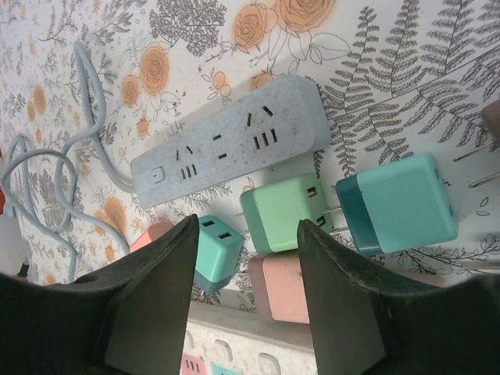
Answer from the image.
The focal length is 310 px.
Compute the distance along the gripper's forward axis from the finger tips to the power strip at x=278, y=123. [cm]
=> 5.4
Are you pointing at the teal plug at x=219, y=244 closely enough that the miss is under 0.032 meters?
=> Nope.
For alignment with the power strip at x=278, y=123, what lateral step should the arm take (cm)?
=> right: 1.6
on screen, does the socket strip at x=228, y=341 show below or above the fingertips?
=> Below.
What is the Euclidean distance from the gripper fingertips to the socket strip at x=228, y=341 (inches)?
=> 4.6
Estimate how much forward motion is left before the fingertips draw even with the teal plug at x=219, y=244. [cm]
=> 2.8
